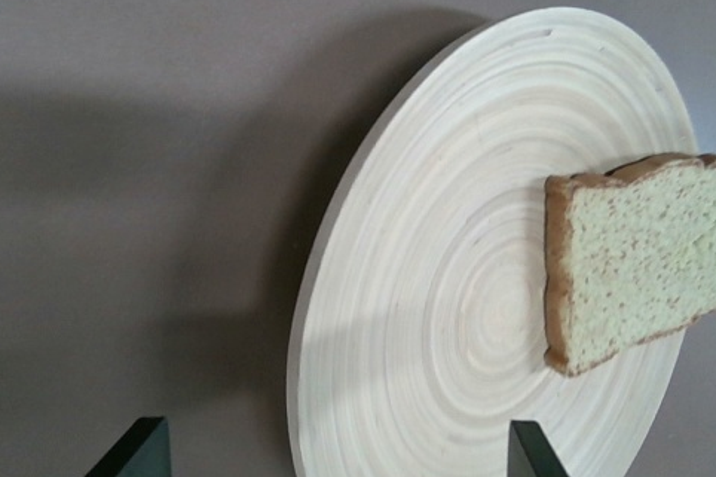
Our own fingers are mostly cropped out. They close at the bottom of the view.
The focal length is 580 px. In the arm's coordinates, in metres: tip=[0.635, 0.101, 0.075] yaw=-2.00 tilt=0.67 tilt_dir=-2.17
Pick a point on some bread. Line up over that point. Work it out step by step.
Bread: pixel (645, 238)
Where the gripper would land: (214, 359)
Error right in the picture ~ 0.239 m
Error up in the picture ~ 0.026 m
Picture right, in the arm's axes = (cos(yaw), sin(yaw)) = (cos(-2.00), sin(-2.00)) = (-0.416, -0.909)
Picture up, in the arm's axes = (-sin(yaw), cos(yaw)) = (0.909, -0.416)
Move = error right * picture right + error up * picture up = 0.239 * (-0.416, -0.909) + 0.026 * (0.909, -0.416) = (-0.076, -0.228) m
Target = tip + move = (0.635, 0.101) + (-0.076, -0.228) = (0.559, -0.127) m
Length of the move = sqrt((-0.076)**2 + (-0.228)**2) = 0.240 m
Lined up before moving (within 0.02 m)? 0.240 >= 0.02, so no
